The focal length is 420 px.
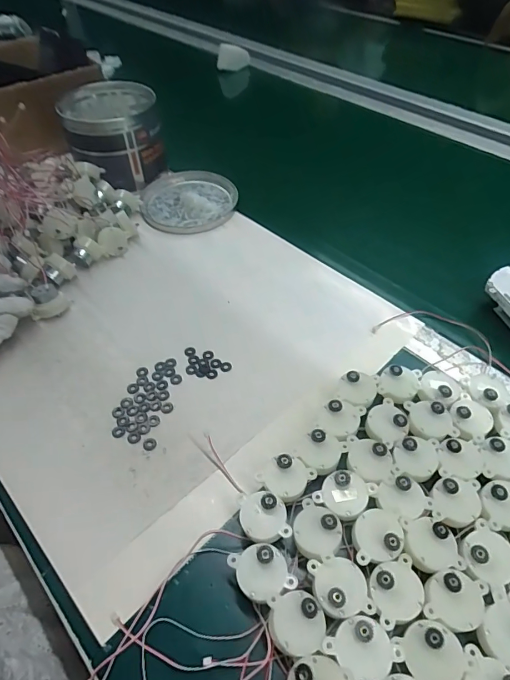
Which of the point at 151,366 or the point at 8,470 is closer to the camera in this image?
the point at 8,470

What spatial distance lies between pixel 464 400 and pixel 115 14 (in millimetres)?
1323

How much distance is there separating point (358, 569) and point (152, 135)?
1.716 feet

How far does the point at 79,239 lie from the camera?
1.523 feet

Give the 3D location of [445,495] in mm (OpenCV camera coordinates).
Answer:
(134, 109, 294)

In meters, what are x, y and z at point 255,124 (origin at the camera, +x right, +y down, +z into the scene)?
(0.001, -0.557, 1.084)

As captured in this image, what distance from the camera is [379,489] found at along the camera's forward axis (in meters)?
0.297

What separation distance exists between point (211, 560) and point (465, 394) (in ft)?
0.782

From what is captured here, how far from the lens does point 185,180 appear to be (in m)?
0.591

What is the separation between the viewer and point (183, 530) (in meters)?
0.300

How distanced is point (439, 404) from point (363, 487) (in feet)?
0.313

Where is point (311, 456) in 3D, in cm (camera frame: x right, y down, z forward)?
(4.2, 8.7, 31.3)

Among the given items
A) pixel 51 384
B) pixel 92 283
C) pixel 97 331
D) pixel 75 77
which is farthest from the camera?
pixel 75 77

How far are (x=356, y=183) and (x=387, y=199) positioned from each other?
130 mm

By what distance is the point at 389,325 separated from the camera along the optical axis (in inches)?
16.82

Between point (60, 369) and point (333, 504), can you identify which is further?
point (60, 369)

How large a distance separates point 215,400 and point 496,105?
117.9 centimetres

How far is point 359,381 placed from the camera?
354 mm

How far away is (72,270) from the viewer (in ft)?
1.515

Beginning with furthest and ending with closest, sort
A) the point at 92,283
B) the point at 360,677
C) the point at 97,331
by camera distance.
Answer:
1. the point at 92,283
2. the point at 97,331
3. the point at 360,677

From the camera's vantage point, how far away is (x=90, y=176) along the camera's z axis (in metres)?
0.532

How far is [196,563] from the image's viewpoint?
0.962 ft

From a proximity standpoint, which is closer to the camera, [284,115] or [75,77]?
[75,77]
